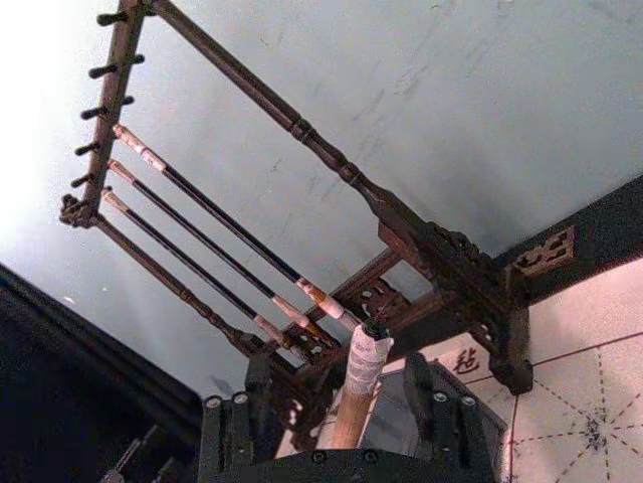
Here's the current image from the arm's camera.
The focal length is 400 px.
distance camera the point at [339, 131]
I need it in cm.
I'd estimate 36.6cm.

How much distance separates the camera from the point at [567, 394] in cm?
20.9cm or so.

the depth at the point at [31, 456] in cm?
I'd say 80.0cm.

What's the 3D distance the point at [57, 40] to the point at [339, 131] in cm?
About 34.5cm apart.

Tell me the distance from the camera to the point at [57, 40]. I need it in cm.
That's 44.2cm.

